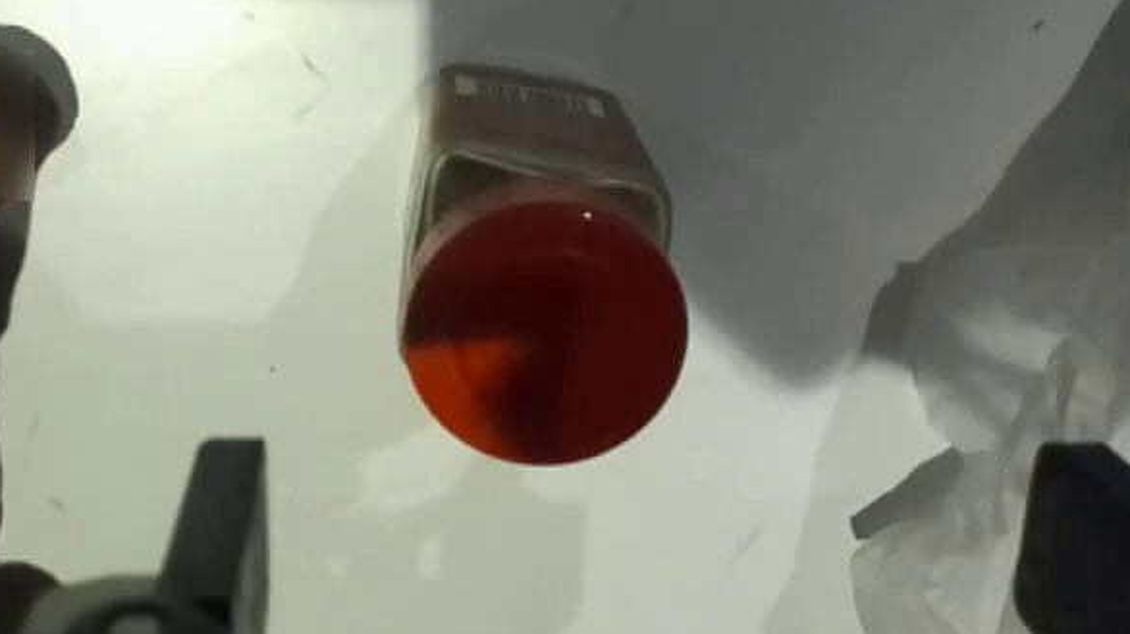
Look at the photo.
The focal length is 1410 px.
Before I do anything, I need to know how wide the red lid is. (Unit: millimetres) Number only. 43
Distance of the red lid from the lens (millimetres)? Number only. 212
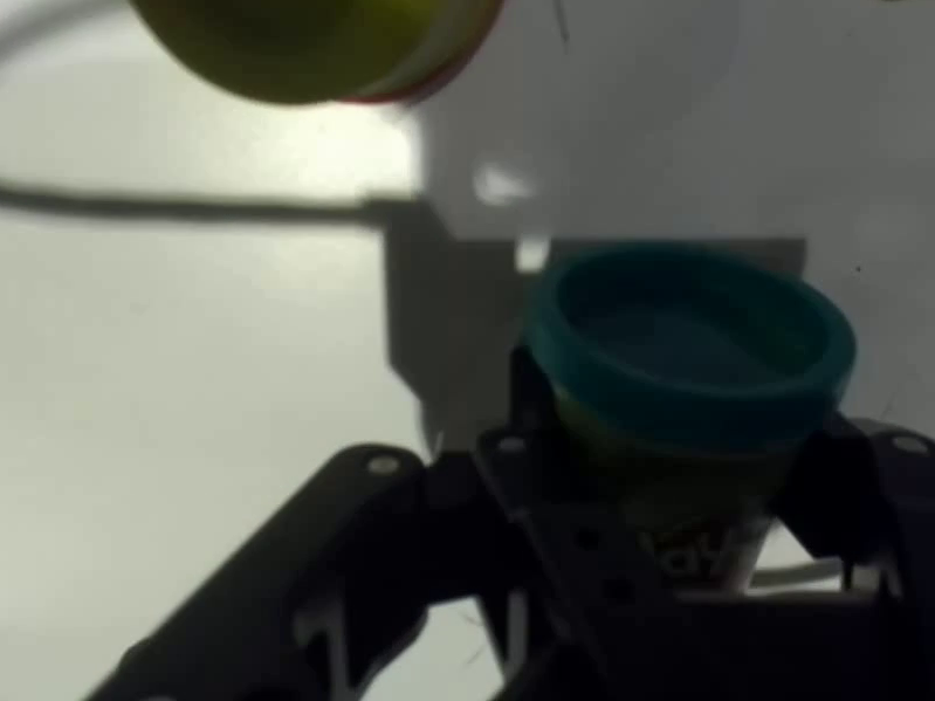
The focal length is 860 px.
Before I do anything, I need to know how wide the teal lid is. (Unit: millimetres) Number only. 49
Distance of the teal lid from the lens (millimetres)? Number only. 148
